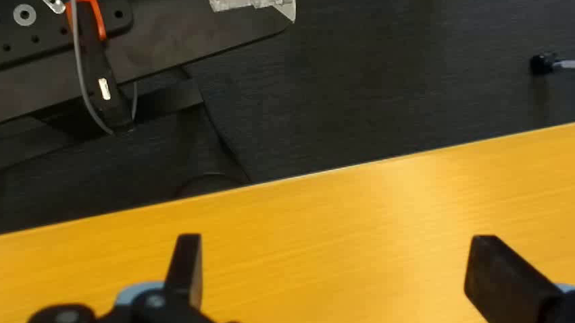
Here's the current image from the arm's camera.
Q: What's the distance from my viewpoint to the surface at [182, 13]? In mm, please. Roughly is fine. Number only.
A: 441
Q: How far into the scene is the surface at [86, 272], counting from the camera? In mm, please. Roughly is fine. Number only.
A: 370
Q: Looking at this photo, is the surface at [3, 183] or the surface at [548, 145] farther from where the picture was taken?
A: surface at [3, 183]
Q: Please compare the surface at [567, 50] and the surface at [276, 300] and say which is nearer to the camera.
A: surface at [276, 300]
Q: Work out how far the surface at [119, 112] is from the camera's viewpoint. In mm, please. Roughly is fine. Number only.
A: 433
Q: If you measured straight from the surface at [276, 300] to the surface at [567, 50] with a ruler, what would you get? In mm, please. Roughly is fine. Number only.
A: 1512
